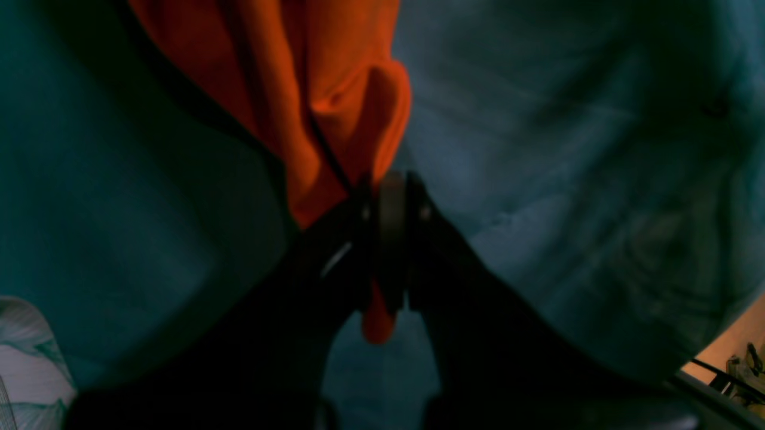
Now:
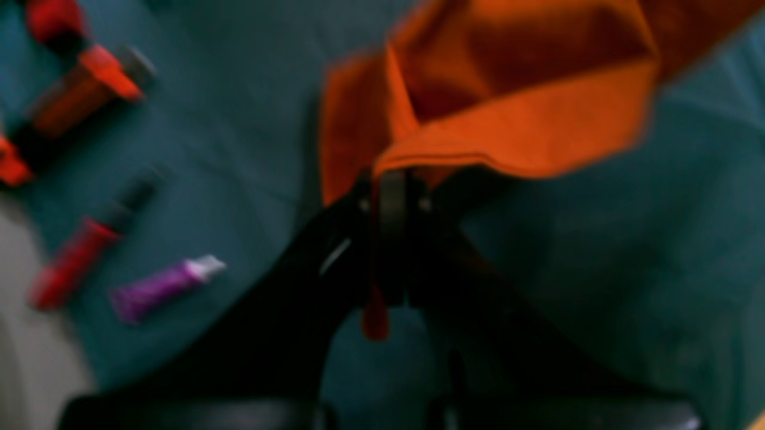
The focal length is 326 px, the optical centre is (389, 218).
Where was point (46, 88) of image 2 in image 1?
out of view
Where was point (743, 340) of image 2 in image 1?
[721, 192]
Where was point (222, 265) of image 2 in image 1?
out of view
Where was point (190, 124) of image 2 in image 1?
out of view
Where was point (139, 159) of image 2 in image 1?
out of view
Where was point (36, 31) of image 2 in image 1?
out of view
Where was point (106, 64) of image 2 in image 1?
out of view
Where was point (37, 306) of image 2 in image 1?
out of view
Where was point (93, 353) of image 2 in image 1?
out of view
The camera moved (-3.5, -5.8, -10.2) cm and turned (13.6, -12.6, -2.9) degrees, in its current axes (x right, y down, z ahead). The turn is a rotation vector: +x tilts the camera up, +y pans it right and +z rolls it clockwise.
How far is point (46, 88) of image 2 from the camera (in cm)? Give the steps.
In image 1: out of view, so can't triangulate
Depth by eye ~ 25.4 cm
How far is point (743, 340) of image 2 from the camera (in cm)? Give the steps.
In image 1: (721, 192)
Lens distortion: too large to triangulate
Depth by eye ~ 24.5 cm
